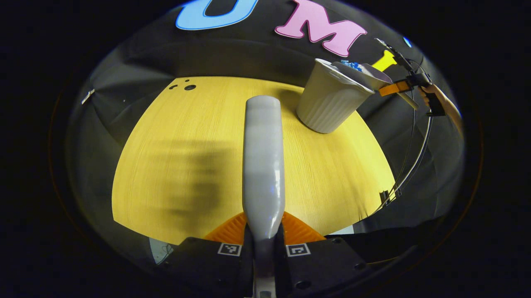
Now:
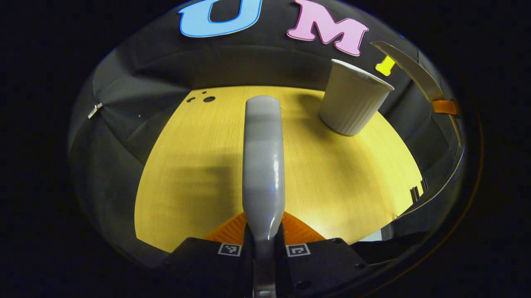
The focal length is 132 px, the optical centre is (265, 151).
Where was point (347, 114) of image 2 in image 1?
[322, 111]
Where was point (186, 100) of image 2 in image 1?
[169, 87]
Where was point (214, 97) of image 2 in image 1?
[195, 86]
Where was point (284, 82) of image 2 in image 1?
[267, 75]
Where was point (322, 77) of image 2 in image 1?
[303, 74]
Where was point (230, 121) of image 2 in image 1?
[207, 110]
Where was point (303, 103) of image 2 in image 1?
[282, 98]
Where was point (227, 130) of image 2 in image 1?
[203, 119]
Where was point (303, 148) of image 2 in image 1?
hidden
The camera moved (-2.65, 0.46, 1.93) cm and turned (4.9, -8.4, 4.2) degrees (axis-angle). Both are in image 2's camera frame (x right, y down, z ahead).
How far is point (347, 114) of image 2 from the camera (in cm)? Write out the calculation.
In image 1: (322, 111)
Lens distortion: too large to triangulate
Estimated depth ≈ 32.4 cm
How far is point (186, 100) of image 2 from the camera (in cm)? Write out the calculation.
In image 1: (169, 87)
Lens distortion: too large to triangulate
Estimated depth ≈ 47.4 cm
